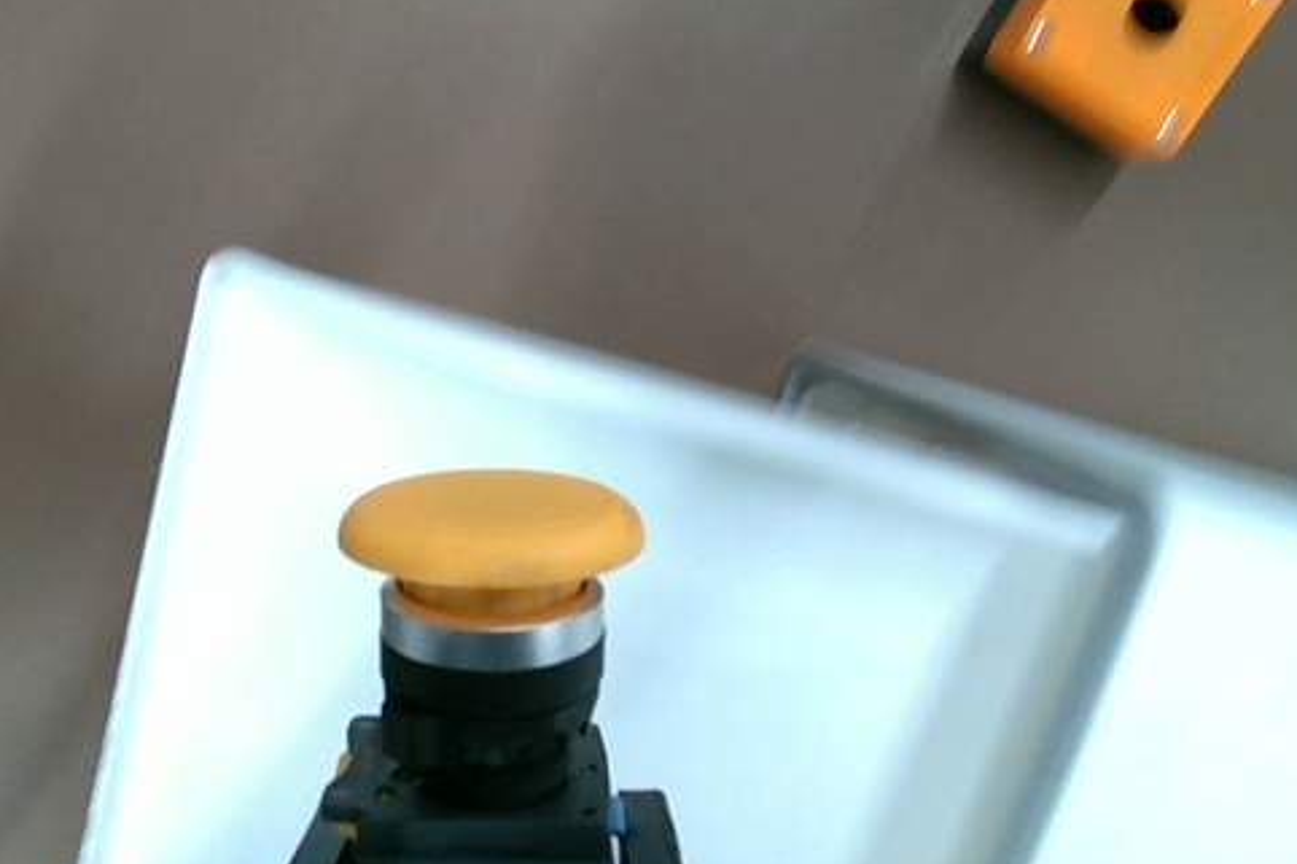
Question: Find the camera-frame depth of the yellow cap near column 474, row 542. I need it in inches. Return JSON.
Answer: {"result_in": 5.1}

